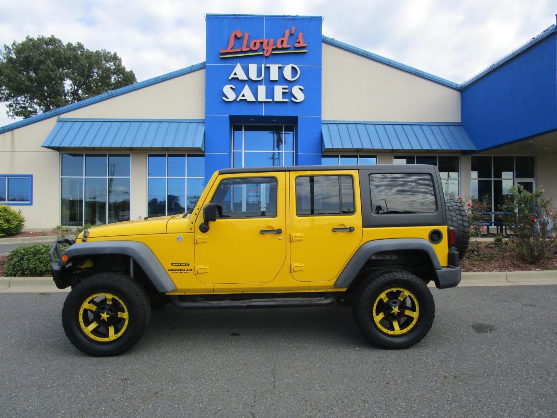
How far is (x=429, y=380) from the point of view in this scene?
2840 millimetres

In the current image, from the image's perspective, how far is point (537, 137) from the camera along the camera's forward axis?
1162 centimetres

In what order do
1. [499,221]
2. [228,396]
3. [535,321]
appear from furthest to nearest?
[499,221], [535,321], [228,396]

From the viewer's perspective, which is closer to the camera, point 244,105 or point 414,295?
point 414,295

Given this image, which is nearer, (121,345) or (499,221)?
(121,345)

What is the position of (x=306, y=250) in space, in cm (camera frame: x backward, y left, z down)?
(-345, -30, 44)

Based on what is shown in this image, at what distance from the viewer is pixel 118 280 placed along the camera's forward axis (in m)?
3.31

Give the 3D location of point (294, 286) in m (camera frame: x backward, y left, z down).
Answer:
(-3.50, -0.17, 0.85)

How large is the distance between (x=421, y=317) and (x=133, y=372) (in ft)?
9.64

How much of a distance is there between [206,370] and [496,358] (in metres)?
2.88

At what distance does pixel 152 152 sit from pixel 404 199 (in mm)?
13695

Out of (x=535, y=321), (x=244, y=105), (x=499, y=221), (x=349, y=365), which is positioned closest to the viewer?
(x=349, y=365)

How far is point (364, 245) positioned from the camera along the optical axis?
343 centimetres

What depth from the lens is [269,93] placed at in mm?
14680

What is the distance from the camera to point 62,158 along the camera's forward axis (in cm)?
1496

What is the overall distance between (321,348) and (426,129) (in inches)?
555

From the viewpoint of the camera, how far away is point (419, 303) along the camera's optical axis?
341 cm

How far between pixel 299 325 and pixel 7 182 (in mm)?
16849

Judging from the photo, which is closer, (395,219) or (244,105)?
(395,219)

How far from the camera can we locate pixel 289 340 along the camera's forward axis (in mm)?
3723

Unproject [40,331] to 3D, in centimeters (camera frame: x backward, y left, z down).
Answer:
(-401, 298, 153)

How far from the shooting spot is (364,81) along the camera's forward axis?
15086 millimetres

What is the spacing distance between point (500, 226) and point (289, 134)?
963 cm
